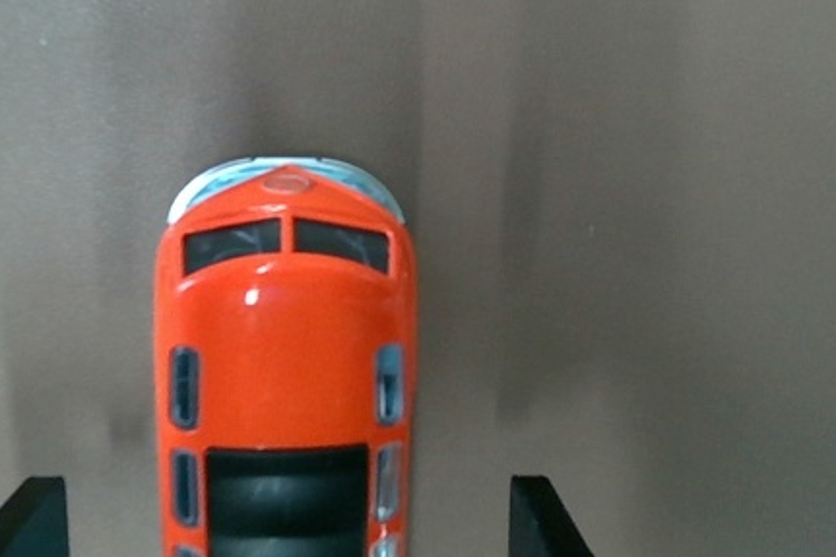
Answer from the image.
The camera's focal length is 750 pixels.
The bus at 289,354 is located 5.8 cm from the end effector's fingertips.
